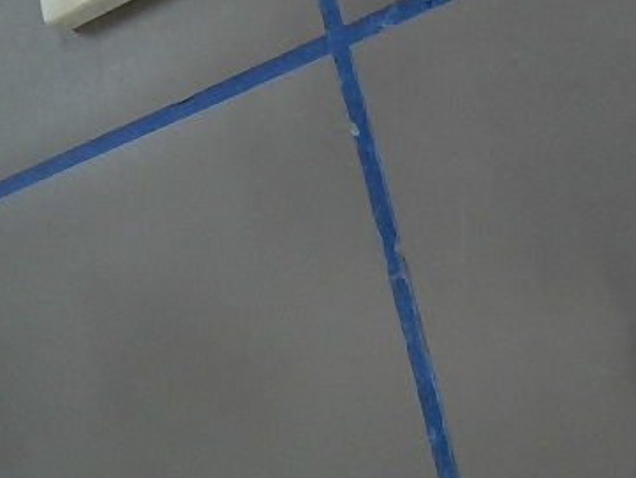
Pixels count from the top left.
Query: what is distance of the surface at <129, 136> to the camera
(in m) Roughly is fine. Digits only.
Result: 0.46
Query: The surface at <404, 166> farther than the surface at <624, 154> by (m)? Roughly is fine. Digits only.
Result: 0.05
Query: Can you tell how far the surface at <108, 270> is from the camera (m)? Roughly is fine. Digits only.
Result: 0.47
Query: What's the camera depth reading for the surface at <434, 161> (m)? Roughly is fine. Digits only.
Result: 0.37
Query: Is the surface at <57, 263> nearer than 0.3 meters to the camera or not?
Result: No
